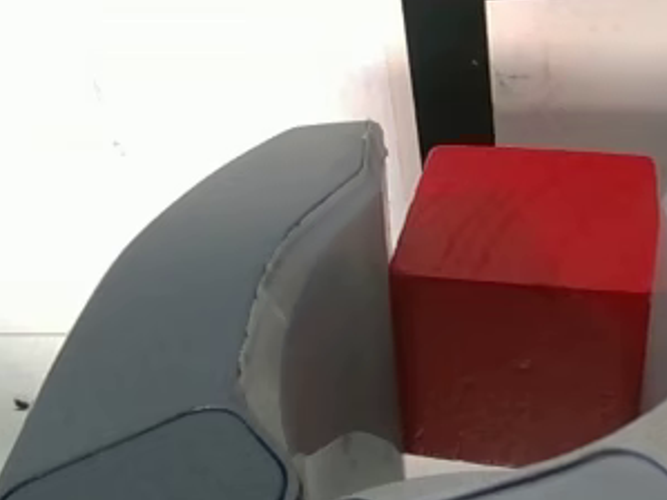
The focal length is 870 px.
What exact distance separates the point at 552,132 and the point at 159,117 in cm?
9.5

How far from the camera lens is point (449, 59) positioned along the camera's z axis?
19.3 centimetres

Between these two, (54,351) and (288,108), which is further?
(54,351)

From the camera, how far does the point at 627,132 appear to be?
195 mm

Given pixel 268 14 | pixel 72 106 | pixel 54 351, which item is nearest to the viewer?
pixel 268 14

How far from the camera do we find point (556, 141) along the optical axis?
0.200 m

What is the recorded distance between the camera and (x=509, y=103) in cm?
19.7

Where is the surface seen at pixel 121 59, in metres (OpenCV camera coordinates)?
(-0.051, -0.046, 0.209)

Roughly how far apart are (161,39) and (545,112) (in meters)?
0.091

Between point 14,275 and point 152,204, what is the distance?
5.3 centimetres

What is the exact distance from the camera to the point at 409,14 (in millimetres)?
189

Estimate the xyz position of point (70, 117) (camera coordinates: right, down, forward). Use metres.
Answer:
(-0.066, -0.034, 0.221)

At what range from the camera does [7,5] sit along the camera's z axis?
20.7 cm

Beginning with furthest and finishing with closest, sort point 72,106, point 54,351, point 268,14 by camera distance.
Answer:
point 54,351
point 72,106
point 268,14

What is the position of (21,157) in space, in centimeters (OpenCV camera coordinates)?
(-8.2, -2.4, 23.2)

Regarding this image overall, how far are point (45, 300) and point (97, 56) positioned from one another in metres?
0.082

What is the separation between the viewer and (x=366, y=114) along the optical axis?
20.5 centimetres

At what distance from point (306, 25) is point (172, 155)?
0.167 ft

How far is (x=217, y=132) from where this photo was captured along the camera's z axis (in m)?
0.216

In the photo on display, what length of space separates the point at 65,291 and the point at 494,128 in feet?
0.435

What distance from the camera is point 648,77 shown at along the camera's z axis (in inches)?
7.35

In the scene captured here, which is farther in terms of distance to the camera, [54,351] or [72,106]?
[54,351]
